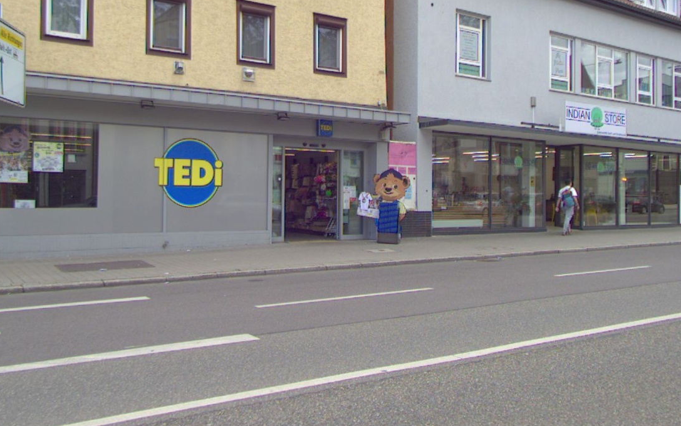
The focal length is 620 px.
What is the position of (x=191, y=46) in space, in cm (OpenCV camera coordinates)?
(-344, -368, 1376)

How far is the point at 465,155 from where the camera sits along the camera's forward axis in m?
34.5

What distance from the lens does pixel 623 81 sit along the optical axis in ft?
80.8

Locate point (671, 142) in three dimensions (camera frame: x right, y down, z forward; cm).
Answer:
(1242, -262, 2460)

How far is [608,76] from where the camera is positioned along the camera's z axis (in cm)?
2406

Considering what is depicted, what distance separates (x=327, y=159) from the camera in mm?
17876

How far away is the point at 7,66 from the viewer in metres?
9.74

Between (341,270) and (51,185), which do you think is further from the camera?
(51,185)

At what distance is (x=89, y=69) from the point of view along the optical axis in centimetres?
1240

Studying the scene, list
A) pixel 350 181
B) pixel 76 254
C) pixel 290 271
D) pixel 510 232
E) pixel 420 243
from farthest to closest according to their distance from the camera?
pixel 510 232 > pixel 350 181 > pixel 420 243 > pixel 76 254 > pixel 290 271

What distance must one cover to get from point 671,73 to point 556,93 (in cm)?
1027

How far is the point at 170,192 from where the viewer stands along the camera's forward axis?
13.6m

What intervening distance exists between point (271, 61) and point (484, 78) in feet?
25.6

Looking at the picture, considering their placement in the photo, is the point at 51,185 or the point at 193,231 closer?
the point at 51,185

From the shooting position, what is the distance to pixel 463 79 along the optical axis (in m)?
19.1

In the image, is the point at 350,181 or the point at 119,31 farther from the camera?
the point at 350,181

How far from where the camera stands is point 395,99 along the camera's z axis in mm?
18523

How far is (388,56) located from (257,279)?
10.8 meters

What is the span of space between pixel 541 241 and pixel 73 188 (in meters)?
11.7

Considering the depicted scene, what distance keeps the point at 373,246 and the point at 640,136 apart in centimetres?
1336

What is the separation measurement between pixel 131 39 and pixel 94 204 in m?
3.57

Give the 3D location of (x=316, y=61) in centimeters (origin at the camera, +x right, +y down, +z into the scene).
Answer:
(-65, -383, 1605)

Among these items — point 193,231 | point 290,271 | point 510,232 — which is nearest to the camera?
point 290,271
